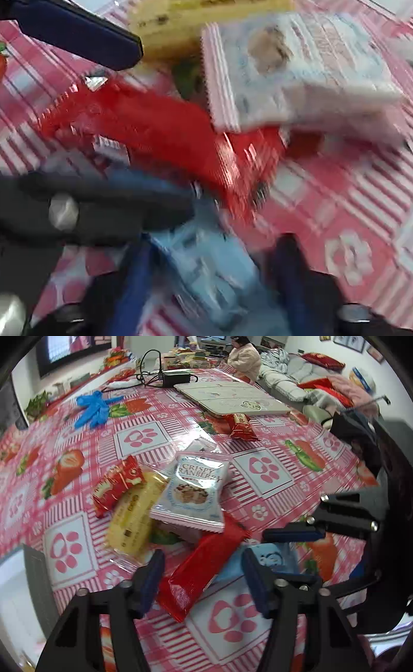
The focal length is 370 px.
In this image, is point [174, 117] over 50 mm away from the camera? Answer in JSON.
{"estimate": true}

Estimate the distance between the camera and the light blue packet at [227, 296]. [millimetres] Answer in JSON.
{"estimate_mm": 104}

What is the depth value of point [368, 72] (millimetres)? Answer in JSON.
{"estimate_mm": 114}

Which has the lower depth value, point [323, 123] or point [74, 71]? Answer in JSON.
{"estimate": "point [323, 123]"}

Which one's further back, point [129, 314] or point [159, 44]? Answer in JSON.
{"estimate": "point [159, 44]"}

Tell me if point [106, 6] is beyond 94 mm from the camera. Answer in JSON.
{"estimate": true}

